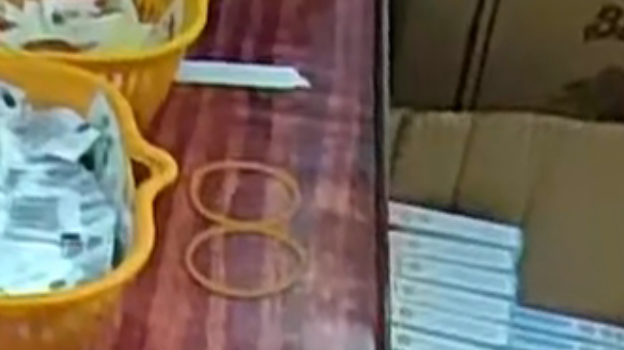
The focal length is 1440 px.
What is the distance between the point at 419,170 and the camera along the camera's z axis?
830 millimetres

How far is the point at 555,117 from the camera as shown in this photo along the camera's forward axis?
842 millimetres

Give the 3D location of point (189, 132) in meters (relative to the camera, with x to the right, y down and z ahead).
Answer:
(-0.051, -0.018, 0.592)

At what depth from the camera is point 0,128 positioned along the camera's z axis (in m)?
0.51

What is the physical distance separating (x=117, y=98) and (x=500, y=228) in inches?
15.51

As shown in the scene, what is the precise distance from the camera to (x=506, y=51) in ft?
2.98

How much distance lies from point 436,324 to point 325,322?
0.928 feet

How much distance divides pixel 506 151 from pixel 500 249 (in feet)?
0.19

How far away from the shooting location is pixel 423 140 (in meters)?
0.82

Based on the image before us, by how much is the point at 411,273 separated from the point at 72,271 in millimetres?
391

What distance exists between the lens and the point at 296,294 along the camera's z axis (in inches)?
20.44

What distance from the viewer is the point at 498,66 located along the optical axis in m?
0.92

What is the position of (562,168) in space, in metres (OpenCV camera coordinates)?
(0.146, -0.004, 0.856)

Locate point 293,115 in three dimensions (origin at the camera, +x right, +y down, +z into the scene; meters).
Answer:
(-0.008, -0.026, 0.630)

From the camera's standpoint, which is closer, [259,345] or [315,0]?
[259,345]

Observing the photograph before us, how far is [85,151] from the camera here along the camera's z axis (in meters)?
0.49

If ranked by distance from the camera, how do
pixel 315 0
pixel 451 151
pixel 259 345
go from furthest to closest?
1. pixel 451 151
2. pixel 315 0
3. pixel 259 345

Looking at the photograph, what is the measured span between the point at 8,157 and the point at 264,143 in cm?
14.3

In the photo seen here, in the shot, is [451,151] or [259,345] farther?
[451,151]

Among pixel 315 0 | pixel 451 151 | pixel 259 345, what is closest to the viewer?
pixel 259 345

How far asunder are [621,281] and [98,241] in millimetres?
527

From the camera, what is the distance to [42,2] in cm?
63.8
